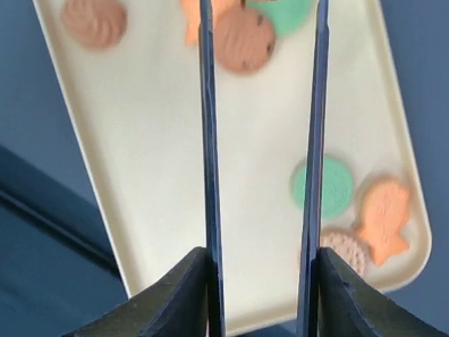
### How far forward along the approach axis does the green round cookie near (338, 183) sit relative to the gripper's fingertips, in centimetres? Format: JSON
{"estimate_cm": 13}

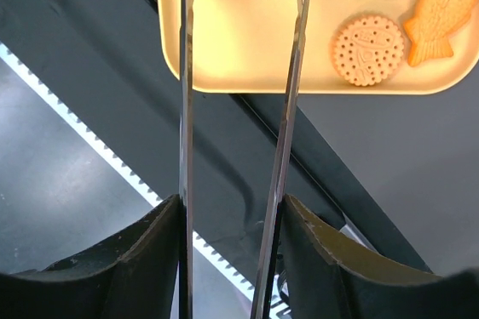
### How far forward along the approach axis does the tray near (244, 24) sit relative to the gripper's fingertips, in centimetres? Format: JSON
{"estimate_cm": 15}

